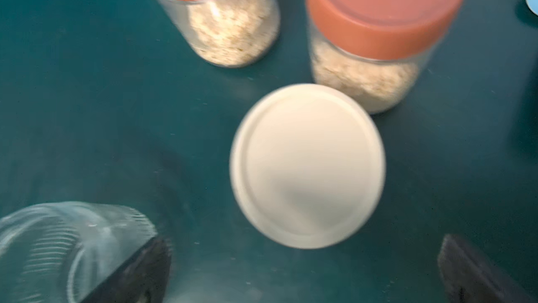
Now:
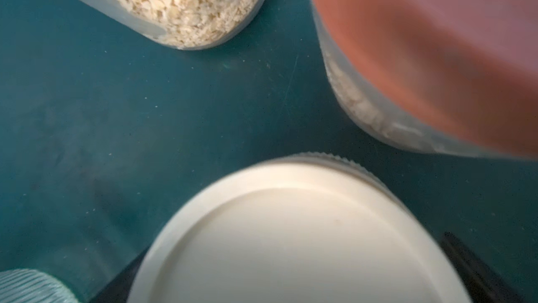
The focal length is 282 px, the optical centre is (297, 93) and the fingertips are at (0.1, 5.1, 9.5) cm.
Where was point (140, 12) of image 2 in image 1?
[211, 41]
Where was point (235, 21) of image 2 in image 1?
[260, 50]
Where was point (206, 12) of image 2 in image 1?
[248, 42]
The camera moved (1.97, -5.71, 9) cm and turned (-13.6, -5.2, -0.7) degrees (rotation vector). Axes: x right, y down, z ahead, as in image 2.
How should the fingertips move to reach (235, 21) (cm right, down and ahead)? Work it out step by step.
In image 1: (260, 50)
Lens distortion: small
With the camera's turn undone = (260, 50) rotated by (13.6, 5.2, 0.7) degrees = (285, -22)
Parallax in x = 285 - 235 = 50 px
Pixels from centre = 285 - 297 = -12 px
Depth = (focal length * move right - pixels from centre * move ahead) / parallax = (282 * 1.97 - (-12) * 9) / 50 = (555.54 - (-108)) / 50 = 663.54 / 50 = 13.3 cm
Right of the camera ~ -2.9 cm
Down from the camera ~ -3.1 cm
Offset = (right, down, depth) - fingertips = (-2.9, -3.1, 13.3) - (0.1, 5.1, 9.5) = (-3.0, -8.2, 3.8) cm
Would closing now pinch that exact spot? no
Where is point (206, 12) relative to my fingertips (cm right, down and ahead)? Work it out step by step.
In image 1: (248, 42)
Lens distortion: small
With the camera's turn undone = (248, 42) rotated by (13.6, 5.2, 0.7) degrees = (273, -31)
Parallax in x = 273 - 206 = 67 px
Pixels from centre = 273 - 297 = -24 px
Depth = (focal length * move right - pixels from centre * move ahead) / parallax = (282 * 1.97 - (-24) * 9) / 67 = (555.54 - (-216)) / 67 = 771.54 / 67 = 11.5 cm
Right of the camera ~ -3.7 cm
Down from the camera ~ -3.0 cm
Offset = (right, down, depth) - fingertips = (-3.7, -3.0, 11.5) - (0.1, 5.1, 9.5) = (-3.8, -8.1, 2.0) cm
Would closing now pinch that exact spot? no
